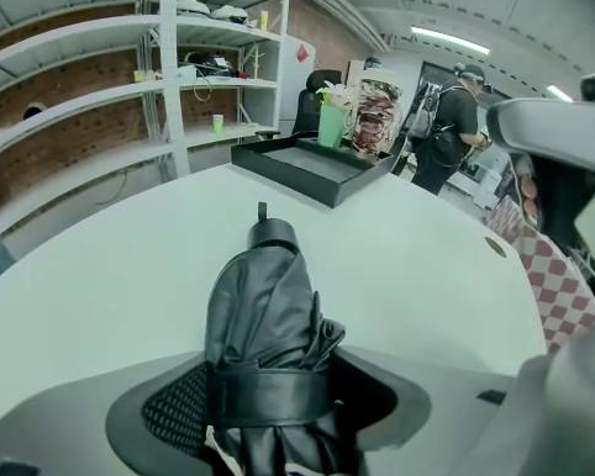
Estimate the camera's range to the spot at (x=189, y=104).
56.6 in or so.

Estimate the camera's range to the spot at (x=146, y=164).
About 51.7 in from the camera.

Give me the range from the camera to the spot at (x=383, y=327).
Around 5.2 in.

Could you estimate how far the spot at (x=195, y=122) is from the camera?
Somewhere near 62.3 in.

